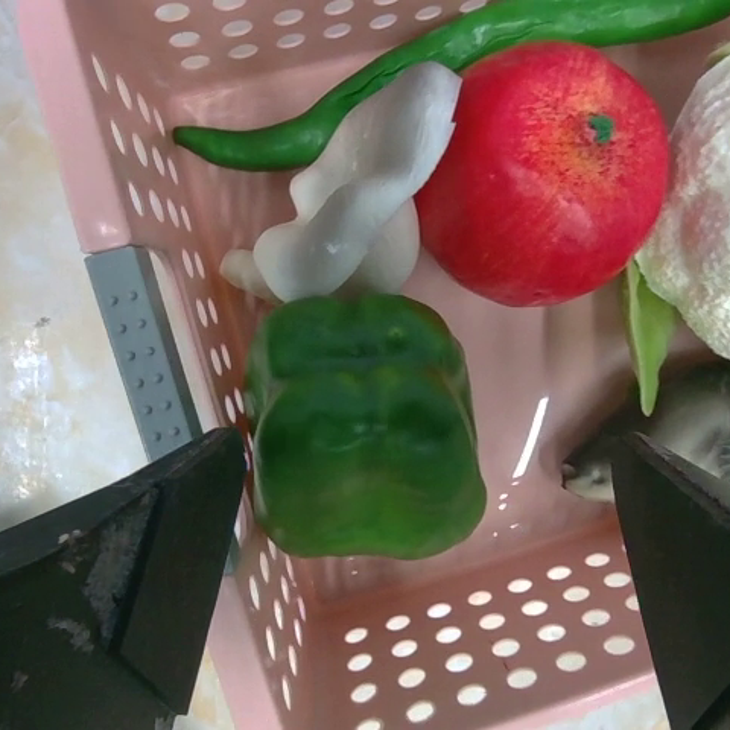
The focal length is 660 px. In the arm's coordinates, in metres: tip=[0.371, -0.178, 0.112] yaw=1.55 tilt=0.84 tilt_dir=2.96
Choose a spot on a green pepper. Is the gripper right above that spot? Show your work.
Green pepper: at (364, 425)
Where the gripper would land: (422, 450)
Gap right in the picture ≈ -0.013 m
Gap up in the picture ≈ 0.007 m
Picture right, in the arm's axes = (cos(yaw), sin(yaw)) = (cos(1.55), sin(1.55)) = (0.021, 1.000)
Picture up, in the arm's axes = (-sin(yaw), cos(yaw)) = (-1.000, 0.021)
Move = gap right × picture right + gap up × picture up = -0.013 × (0.021, 1.000) + 0.007 × (-1.000, 0.021) = (-0.007, -0.013) m
Goal = tip + move = (0.371, -0.178) + (-0.007, -0.013) = (0.364, -0.191) m
Distance to move = √((-0.007)² + (-0.013)²) = 0.015 m
Lined up (within 0.02 m)? 0.015 < 0.02, so yes
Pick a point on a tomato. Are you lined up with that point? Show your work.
Tomato: at (543, 168)
Where the gripper would land: (422, 450)
Gap right in the picture ≈ 0.034 m
Gap up in the picture ≈ 0.069 m
Picture right, in the arm's axes = (cos(yaw), sin(yaw)) = (cos(1.55), sin(1.55)) = (0.021, 1.000)
Picture up, in the arm's axes = (-sin(yaw), cos(yaw)) = (-1.000, 0.021)
Move = gap right × picture right + gap up × picture up = 0.034 × (0.021, 1.000) + 0.069 × (-1.000, 0.021) = (-0.068, 0.035) m
Goal = tip + move = (0.371, -0.178) + (-0.068, 0.035) = (0.303, -0.143) m
Distance to move = √((-0.068)² + 0.035²) = 0.076 m
Lined up (within 0.02 m)? 0.076 ≥ 0.02, so no
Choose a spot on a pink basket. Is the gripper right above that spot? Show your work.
Pink basket: at (95, 152)
Where the gripper would land: (422, 450)
Gap right in the picture ≈ -0.071 m
Gap up in the picture ≈ 0.066 m
Picture right, in the arm's axes = (cos(yaw), sin(yaw)) = (cos(1.55), sin(1.55)) = (0.021, 1.000)
Picture up, in the arm's axes = (-sin(yaw), cos(yaw)) = (-1.000, 0.021)
Move = gap right × picture right + gap up × picture up = -0.071 × (0.021, 1.000) + 0.066 × (-1.000, 0.021) = (-0.067, -0.070) m
Goal = tip + move = (0.371, -0.178) + (-0.067, -0.070) = (0.304, -0.248) m
Distance to move = √((-0.067)² + (-0.070)²) = 0.097 m
Lined up (within 0.02 m)? 0.097 ≥ 0.02, so no
